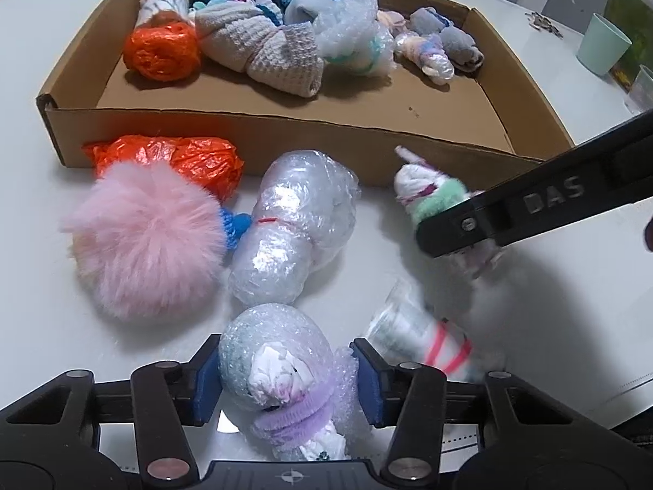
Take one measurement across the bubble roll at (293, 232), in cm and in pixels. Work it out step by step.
Physical span ≈ 3.8 cm
Endpoints: (252, 217), (339, 250)
Span in pixels = sqrt((339 - 252)^2 + (250 - 217)^2) = 93 px
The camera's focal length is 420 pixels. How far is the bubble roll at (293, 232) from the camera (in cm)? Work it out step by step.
Distance from the camera = focal length * physical span / span in pixels = 420 * 3.8 / 93 = 17.2 cm
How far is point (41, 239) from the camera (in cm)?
18.0
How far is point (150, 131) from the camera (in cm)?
17.6
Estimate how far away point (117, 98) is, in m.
0.231
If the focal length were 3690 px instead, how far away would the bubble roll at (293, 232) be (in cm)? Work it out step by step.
Distance from the camera = focal length * physical span / span in pixels = 3690 * 3.8 / 93 = 150.8 cm
